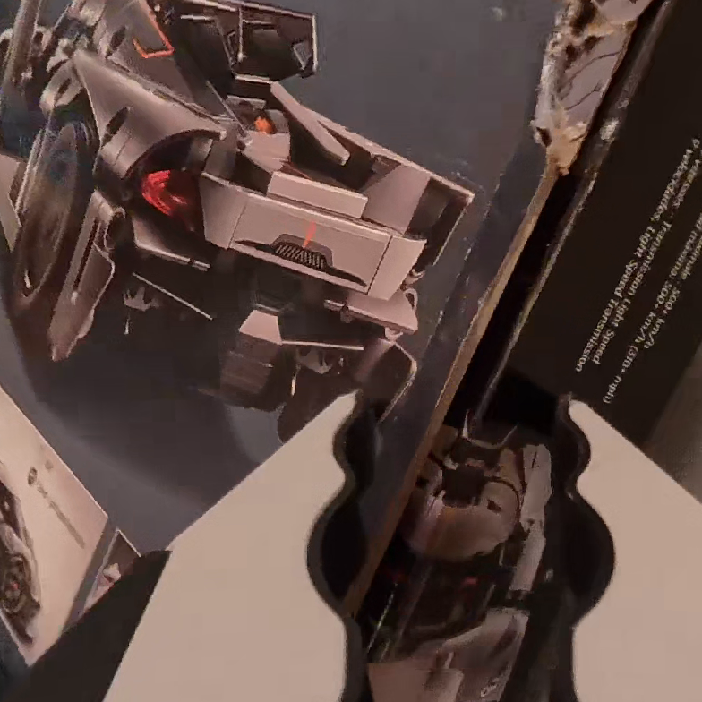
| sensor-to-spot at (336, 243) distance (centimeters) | 16.8 |
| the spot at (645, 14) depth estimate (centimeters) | 12.8 |
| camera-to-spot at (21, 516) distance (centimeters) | 24.7 |
